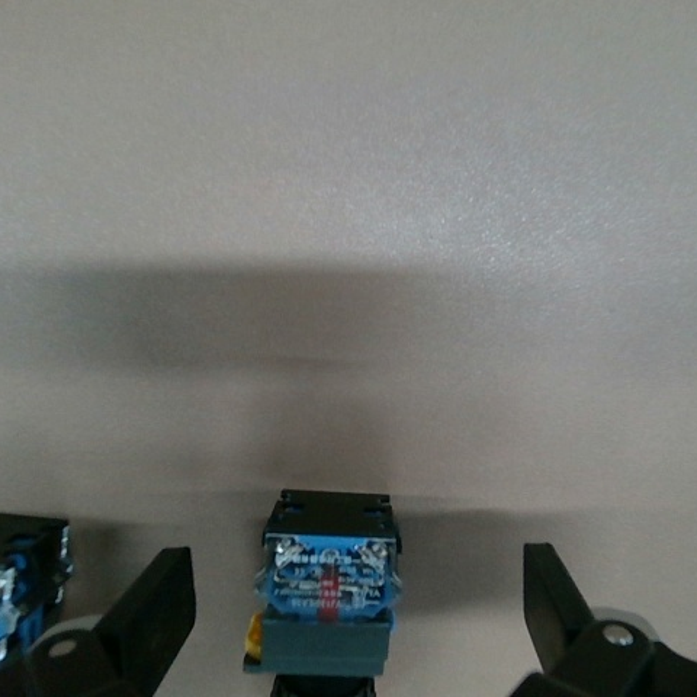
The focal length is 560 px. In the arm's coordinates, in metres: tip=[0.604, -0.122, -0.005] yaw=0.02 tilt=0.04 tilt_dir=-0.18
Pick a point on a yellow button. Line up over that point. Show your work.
Yellow button: pixel (254, 638)
Spot straight below the gripper: (358, 555)
Error right in the image ≈ -0.027 m
Error up in the image ≈ -0.014 m
Image right, in the arm's axes = (cos(yaw), sin(yaw)) = (cos(0.02), sin(0.02)) = (1.000, 0.020)
Image up, in the arm's axes = (-sin(yaw), cos(yaw)) = (-0.020, 1.000)
Move = error right × image right + error up × image up = -0.027 × (1.000, 0.020) + (-0.014) × (-0.020, 1.000) = (-0.027, -0.015) m
Goal = tip + move = (0.604, -0.122) + (-0.027, -0.015) = (0.577, -0.137) m
Length of the move = √((-0.027)² + (-0.015)²) = 0.031 m
Lined up before moving (within 0.02 m)? 0.031 ≥ 0.02, so no
